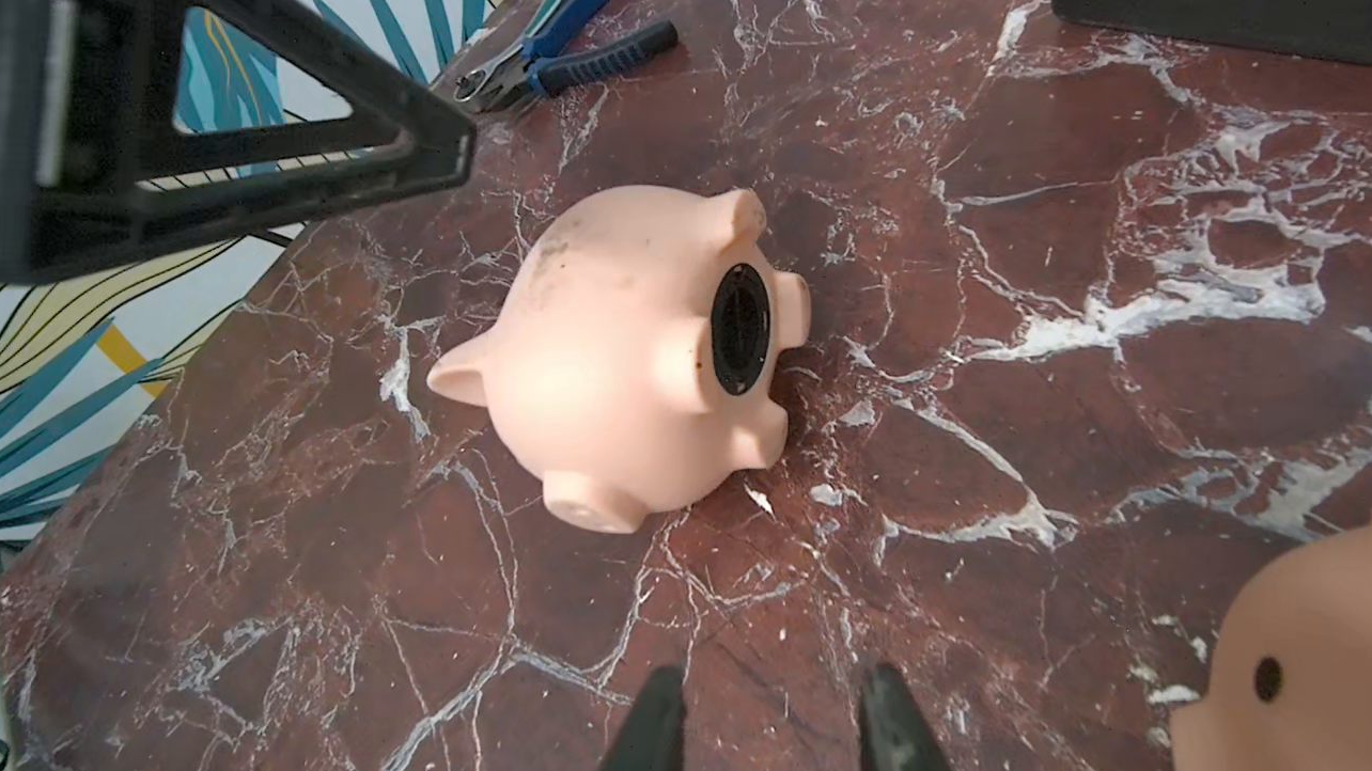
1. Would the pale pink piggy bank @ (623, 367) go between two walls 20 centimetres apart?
Yes.
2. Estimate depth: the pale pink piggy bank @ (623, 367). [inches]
8.8 inches.
